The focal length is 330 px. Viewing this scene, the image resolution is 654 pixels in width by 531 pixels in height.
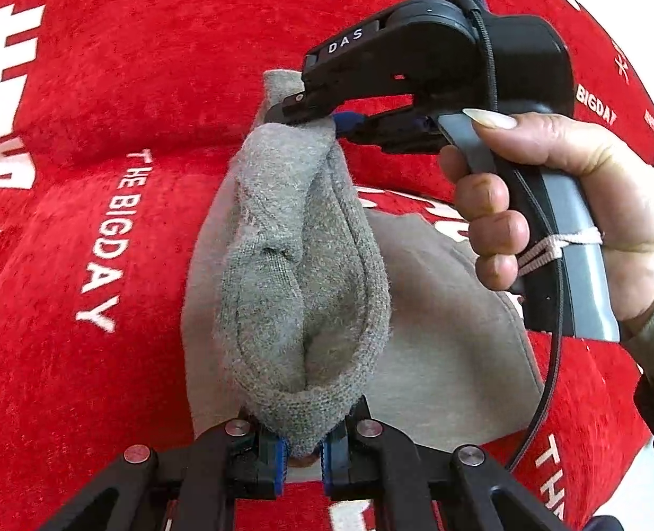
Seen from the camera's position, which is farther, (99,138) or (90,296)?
(99,138)

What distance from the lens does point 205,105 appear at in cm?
31.8

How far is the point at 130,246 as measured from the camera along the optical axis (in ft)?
0.838

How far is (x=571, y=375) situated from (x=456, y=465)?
356 mm

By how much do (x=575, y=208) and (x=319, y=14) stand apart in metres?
0.356

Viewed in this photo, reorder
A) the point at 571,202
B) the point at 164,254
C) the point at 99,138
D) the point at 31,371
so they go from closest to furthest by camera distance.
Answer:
the point at 571,202 → the point at 31,371 → the point at 164,254 → the point at 99,138

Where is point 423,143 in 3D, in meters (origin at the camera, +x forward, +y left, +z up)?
(0.201, -0.065, 0.081)

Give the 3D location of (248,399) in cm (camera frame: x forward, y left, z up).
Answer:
(8.1, 2.1, -3.6)

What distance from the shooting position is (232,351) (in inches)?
3.42

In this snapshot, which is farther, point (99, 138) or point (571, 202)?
point (99, 138)

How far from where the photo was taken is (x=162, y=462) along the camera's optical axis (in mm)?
63

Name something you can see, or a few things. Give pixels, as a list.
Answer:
- soft grey garment [303,279]

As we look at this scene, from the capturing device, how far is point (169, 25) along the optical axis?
0.265 m

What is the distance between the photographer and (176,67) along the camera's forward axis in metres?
0.286

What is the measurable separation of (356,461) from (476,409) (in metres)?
0.194

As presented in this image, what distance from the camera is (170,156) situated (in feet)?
1.207

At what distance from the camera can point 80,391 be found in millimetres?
152
